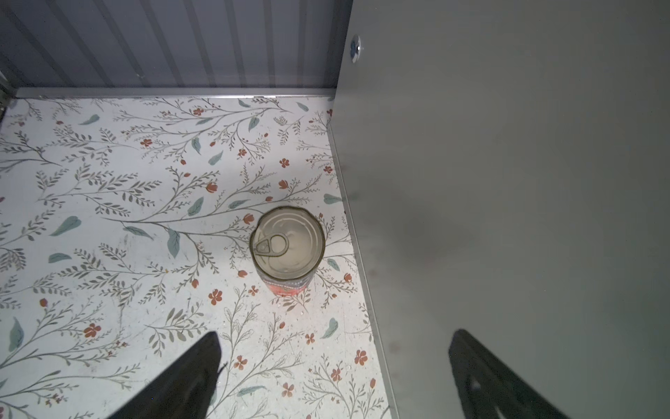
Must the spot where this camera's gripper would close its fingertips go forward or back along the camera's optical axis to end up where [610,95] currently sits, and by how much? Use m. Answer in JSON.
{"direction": "back", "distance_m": 0.018}

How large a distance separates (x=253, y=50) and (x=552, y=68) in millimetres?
457

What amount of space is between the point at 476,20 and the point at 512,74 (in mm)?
37

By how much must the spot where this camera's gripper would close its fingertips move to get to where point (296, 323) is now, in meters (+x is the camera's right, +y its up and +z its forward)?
(-0.049, -0.086, 0.207)

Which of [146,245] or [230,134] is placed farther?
[230,134]

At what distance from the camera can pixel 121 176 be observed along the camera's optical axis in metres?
0.34

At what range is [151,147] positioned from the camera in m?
0.37

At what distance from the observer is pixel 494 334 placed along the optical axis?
137 mm

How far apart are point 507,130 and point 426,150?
0.06m

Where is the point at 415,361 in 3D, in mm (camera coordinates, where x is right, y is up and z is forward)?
(76, -135, 224)

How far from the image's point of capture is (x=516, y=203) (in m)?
0.11

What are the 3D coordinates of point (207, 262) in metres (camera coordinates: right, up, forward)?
(-0.171, -0.065, 0.313)

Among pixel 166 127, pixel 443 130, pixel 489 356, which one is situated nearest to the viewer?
pixel 489 356

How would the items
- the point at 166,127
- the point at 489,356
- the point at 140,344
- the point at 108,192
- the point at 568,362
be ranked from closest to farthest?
the point at 489,356 → the point at 568,362 → the point at 140,344 → the point at 108,192 → the point at 166,127

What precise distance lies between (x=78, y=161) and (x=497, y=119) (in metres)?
0.50

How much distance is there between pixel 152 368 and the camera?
0.848 feet

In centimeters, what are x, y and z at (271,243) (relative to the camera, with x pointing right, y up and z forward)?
(-6.3, -3.1, 23.1)

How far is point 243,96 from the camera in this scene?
440 mm

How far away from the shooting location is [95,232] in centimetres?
30.4

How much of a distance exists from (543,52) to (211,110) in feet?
1.49

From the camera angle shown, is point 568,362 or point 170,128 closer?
point 568,362

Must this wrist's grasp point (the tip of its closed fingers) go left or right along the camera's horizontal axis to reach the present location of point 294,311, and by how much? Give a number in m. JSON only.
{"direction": "left", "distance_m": 0.052}

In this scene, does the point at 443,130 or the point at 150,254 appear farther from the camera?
the point at 150,254

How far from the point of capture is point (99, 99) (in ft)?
1.26

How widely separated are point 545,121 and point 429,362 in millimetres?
193

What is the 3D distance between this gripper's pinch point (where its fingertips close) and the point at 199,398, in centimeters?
4.9

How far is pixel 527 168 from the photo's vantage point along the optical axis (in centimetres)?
10.4
